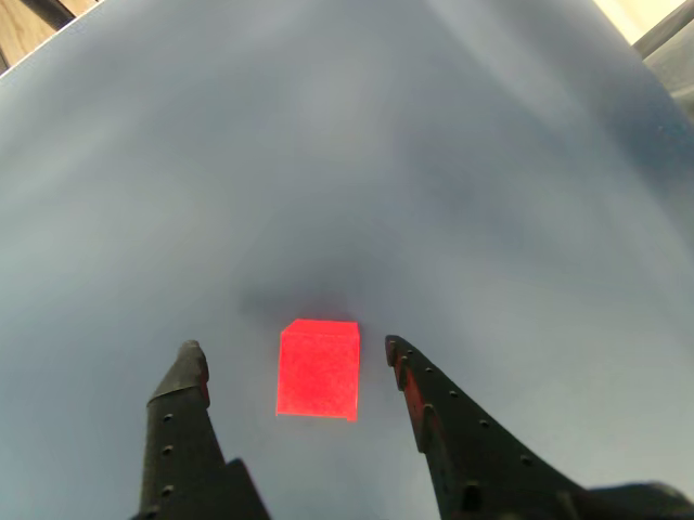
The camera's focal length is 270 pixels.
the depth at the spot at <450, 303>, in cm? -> 17.2 centimetres
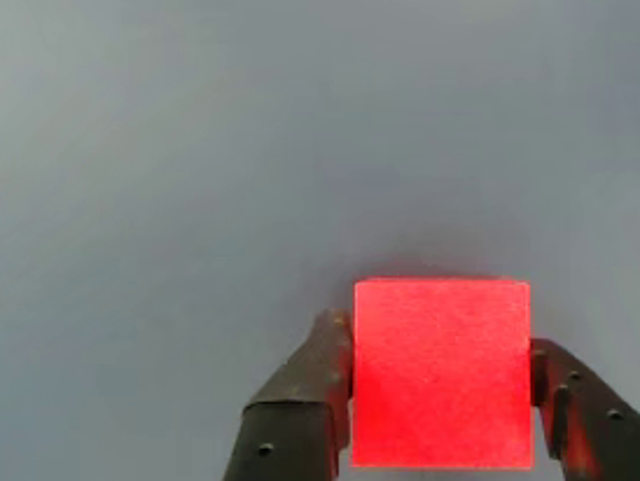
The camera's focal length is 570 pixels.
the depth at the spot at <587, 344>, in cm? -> 15.8 centimetres
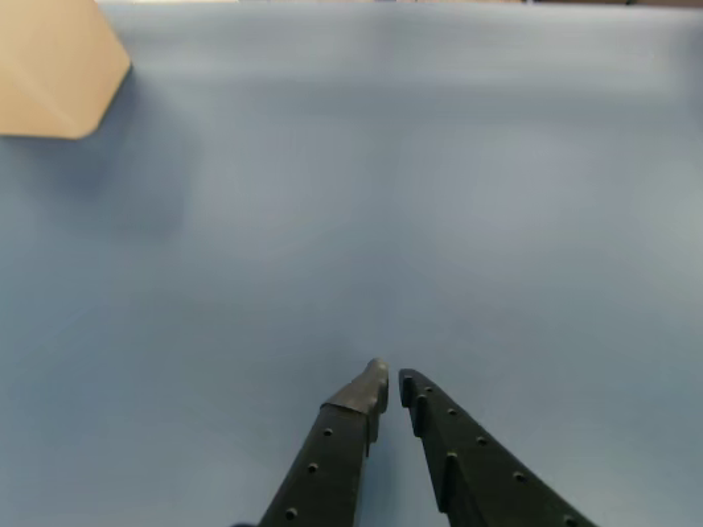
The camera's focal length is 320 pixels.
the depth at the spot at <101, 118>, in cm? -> 24.9 centimetres
